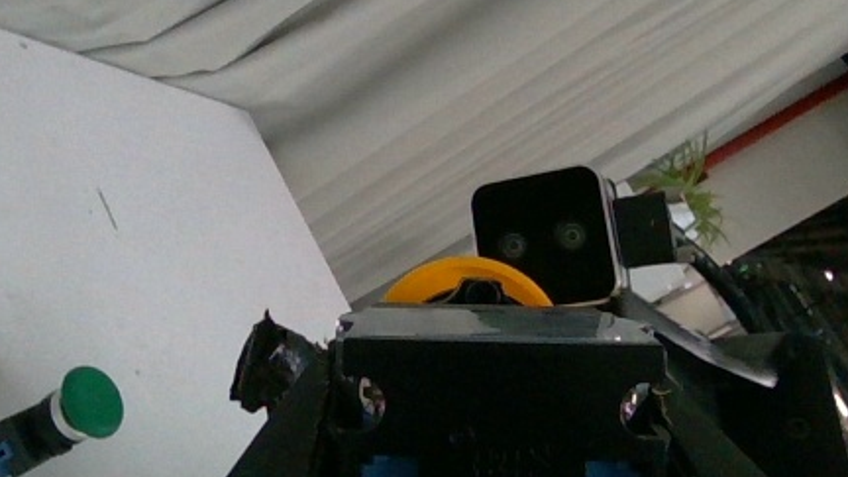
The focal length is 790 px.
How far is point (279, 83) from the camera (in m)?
0.900
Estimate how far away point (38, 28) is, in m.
0.628
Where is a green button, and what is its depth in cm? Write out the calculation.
Position in the image: (91, 395)
Edge pixels: (92, 368), (92, 436)
Size in the image = 436 − 368 = 68 px
Physical size ≈ 3.4 cm
Distance = focal length × physical size ÷ size in the image = 790 × 3.4 ÷ 68 = 39.5 cm
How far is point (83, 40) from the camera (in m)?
0.671
